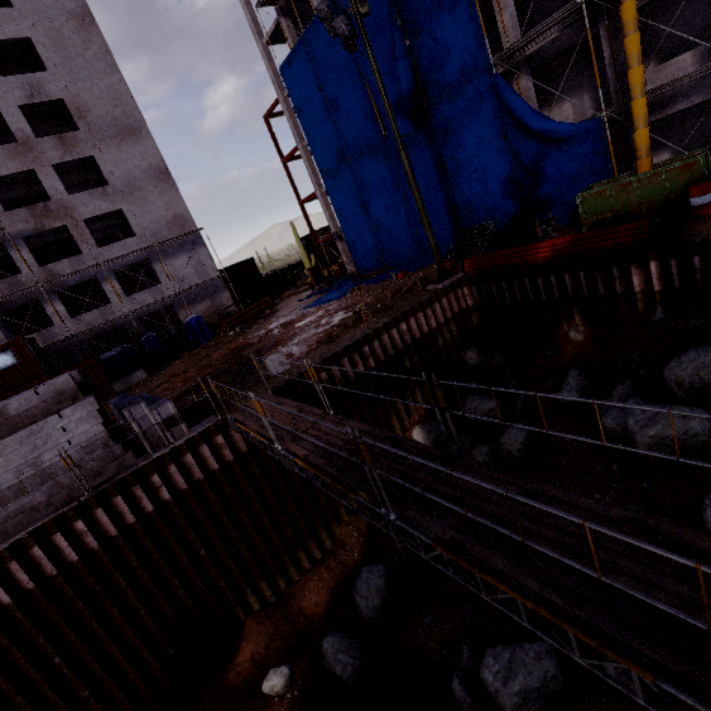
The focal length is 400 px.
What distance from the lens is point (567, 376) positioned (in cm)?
1317

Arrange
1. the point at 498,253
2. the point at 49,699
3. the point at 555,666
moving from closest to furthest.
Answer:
the point at 555,666
the point at 49,699
the point at 498,253

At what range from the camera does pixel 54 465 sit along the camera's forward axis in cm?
1063

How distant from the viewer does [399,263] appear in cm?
2930

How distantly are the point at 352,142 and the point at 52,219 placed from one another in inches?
870

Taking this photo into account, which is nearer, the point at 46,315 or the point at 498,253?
the point at 498,253

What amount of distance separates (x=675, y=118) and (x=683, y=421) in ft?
59.5

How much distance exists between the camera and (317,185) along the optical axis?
117 feet

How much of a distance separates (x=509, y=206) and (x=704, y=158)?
8795mm

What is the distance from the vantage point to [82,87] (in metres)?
29.3

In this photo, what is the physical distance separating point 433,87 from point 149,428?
20.9 m

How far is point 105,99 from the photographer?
30122 mm

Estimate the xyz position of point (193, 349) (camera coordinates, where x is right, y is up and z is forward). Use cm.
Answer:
(-1255, 52, 3117)

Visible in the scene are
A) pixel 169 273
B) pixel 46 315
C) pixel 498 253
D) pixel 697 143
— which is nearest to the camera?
pixel 498 253

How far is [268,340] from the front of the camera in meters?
22.5

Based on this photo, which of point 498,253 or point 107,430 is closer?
point 107,430

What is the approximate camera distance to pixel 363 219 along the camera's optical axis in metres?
30.1

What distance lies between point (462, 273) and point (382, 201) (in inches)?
477

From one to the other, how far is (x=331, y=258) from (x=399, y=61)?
28972 mm

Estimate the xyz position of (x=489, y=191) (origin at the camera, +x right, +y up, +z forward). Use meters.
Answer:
(7.00, 8.63, 21.23)

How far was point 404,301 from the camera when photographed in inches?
704

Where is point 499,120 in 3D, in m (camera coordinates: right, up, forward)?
(6.78, 11.11, 19.13)
